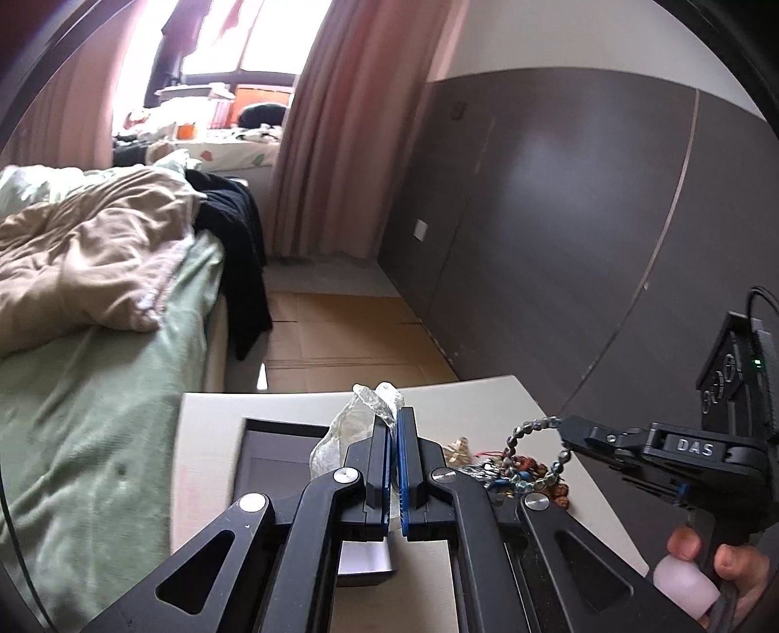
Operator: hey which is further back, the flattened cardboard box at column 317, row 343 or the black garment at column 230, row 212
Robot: the flattened cardboard box
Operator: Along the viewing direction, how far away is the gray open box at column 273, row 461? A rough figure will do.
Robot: 228 mm
